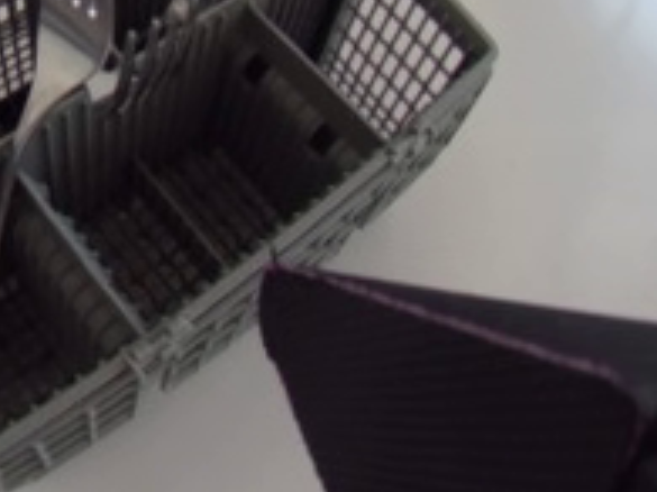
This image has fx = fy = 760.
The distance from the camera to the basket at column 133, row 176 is 0.297 meters.
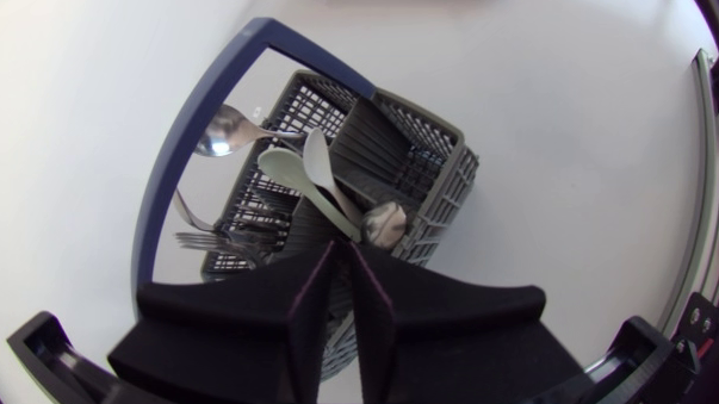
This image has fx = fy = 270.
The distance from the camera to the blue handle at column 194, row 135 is 0.096 meters.
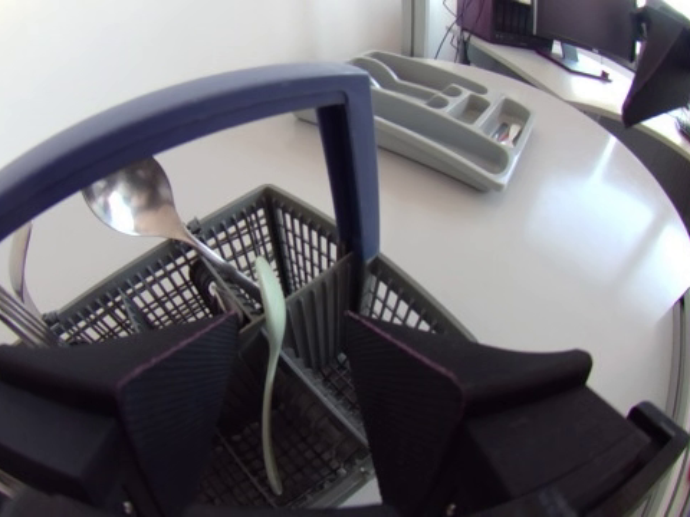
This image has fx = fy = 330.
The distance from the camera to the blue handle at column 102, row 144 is 0.048 meters.
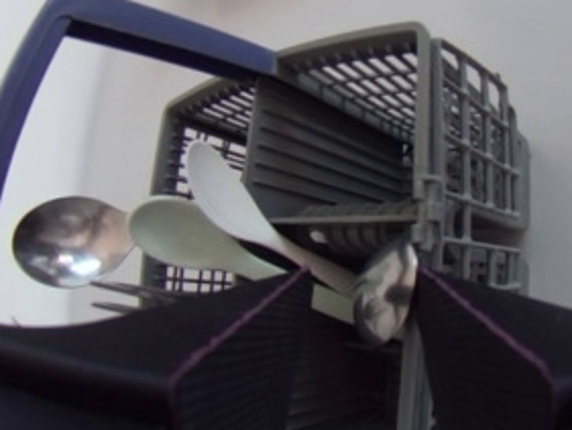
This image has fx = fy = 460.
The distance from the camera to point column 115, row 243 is 0.206 meters.
